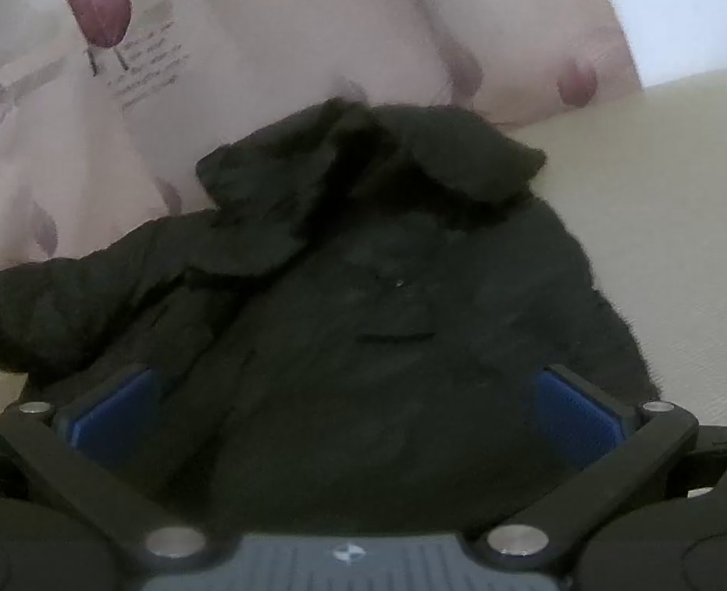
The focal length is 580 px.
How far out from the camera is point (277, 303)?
18.10 inches

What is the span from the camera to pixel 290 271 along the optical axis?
479 mm

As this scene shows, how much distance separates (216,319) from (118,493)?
1.339 ft

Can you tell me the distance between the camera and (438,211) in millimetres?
468

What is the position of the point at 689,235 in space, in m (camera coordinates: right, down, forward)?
(0.248, -0.041, 0.392)

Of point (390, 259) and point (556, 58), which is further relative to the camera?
point (556, 58)

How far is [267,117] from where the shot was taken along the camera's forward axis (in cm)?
70.9

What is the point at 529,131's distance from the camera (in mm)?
688

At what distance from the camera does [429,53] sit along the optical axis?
2.194ft

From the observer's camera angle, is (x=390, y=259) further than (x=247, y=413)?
Yes

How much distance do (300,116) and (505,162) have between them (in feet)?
1.077

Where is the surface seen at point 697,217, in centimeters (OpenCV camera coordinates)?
(26.6, -5.7, 40.6)

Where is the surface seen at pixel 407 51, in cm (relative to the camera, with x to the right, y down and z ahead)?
(5.4, -29.7, 66.9)

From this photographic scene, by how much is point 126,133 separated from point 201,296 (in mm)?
376

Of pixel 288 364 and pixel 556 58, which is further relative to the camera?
pixel 556 58

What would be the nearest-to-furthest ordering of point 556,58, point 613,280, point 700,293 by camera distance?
point 700,293, point 613,280, point 556,58

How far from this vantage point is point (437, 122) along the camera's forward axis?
17.97 inches

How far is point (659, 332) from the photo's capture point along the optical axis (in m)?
0.327

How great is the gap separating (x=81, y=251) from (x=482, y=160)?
2.077 ft

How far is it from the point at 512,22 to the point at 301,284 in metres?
0.404

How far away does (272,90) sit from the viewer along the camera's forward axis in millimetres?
692

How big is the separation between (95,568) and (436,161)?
43.0 cm

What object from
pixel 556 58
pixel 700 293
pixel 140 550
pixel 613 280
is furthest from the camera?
pixel 556 58
